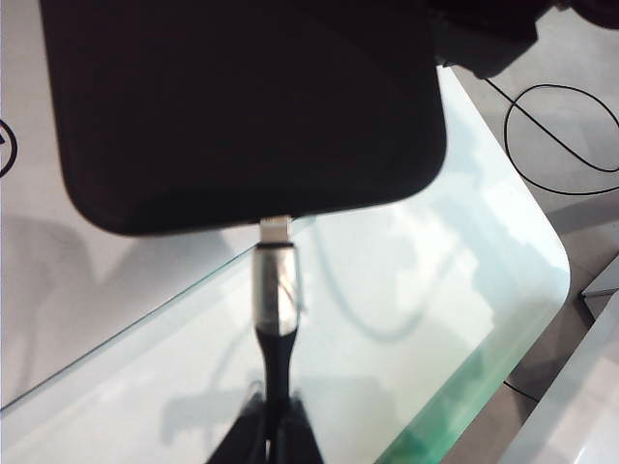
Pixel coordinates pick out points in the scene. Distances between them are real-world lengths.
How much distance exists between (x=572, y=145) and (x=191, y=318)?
1.64m

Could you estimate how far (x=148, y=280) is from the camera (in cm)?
22.9

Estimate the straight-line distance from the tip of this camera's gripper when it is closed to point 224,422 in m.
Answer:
0.17

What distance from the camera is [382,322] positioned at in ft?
1.00

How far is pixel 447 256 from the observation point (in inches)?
13.61

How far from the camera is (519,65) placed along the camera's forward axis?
1.52 m

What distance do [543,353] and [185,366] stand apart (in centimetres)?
121.4

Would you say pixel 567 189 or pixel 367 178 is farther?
pixel 567 189

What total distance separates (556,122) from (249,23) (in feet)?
5.63

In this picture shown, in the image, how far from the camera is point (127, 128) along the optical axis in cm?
7.5

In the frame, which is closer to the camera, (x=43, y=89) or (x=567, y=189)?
(x=43, y=89)

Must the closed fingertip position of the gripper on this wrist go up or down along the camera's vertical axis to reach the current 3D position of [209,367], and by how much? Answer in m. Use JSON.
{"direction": "down", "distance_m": 0.038}

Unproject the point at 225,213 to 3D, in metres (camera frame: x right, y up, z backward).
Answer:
(-0.017, 0.004, -0.080)

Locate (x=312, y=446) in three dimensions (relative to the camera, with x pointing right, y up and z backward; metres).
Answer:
(-0.001, -0.038, -0.079)

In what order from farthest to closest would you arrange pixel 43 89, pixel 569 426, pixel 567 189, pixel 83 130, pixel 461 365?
pixel 567 189 > pixel 461 365 > pixel 569 426 > pixel 43 89 > pixel 83 130

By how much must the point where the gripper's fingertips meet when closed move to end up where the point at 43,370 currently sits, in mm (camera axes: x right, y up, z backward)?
(-116, -25, -106)

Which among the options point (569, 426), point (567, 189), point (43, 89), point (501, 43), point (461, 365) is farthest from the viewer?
point (567, 189)

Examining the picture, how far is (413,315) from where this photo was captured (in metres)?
0.32

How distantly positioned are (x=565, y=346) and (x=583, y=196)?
0.53 meters

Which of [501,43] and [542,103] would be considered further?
[542,103]

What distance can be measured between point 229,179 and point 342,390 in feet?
0.76

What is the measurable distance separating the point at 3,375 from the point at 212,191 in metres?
0.18

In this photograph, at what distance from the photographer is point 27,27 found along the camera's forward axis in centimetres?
23.4

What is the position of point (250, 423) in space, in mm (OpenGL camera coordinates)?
(-13, -37, -85)

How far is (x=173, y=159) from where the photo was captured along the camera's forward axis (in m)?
0.08

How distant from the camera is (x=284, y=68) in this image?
8.3cm

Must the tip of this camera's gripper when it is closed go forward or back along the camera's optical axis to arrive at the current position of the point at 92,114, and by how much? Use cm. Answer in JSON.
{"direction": "back", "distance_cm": 2.1}
